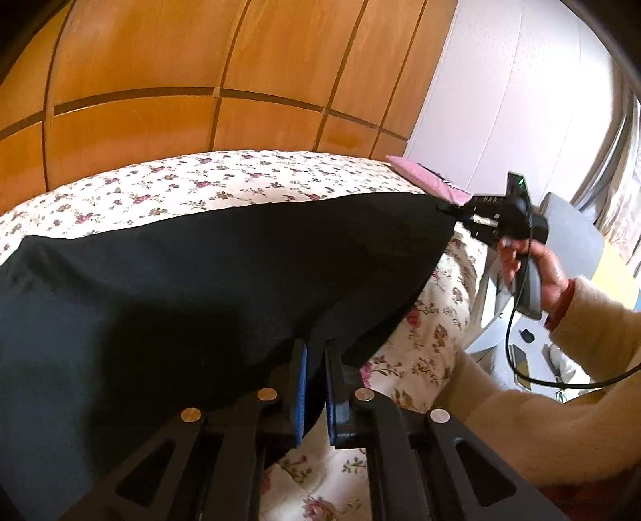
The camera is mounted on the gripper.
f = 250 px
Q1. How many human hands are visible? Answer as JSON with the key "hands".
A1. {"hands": 1}

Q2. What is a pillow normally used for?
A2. Resting the head while sleeping

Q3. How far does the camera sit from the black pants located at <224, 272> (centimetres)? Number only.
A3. 16.9

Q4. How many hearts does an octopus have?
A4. Three

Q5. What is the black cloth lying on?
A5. A bed with floral bedding

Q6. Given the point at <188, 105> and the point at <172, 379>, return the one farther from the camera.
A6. point at <188, 105>

